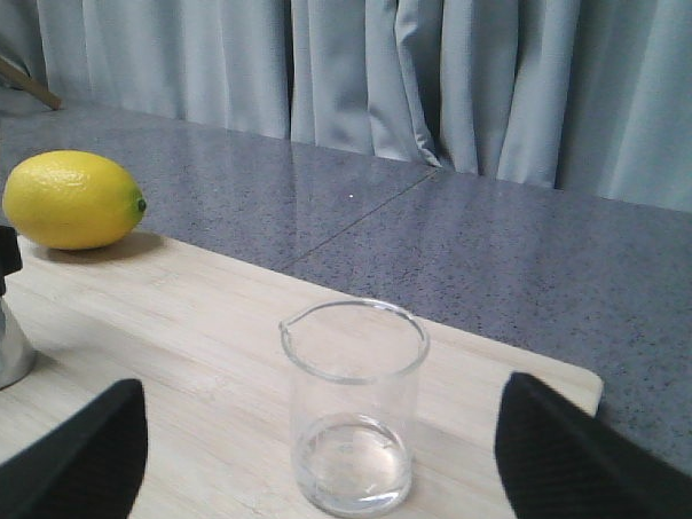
the yellow lemon located at (71, 199) sideways correction = Left: 15.1 centimetres
the yellow lemon located at (71, 199) range from camera = 33.6 centimetres
